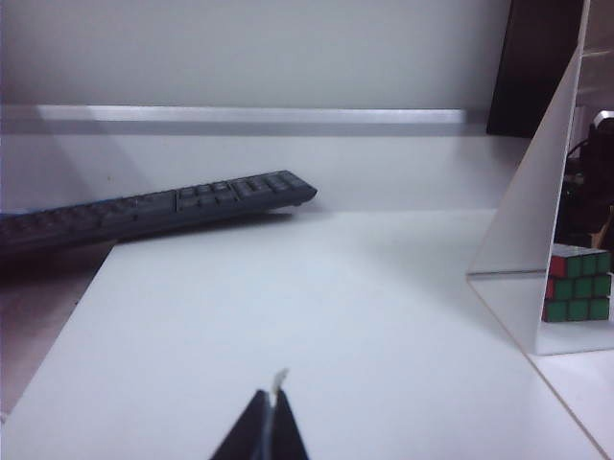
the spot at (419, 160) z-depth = 24 in
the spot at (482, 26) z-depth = 23 in
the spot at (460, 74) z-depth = 24 in
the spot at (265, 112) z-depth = 22 in
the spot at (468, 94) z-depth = 24 in
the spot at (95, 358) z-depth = 11 in
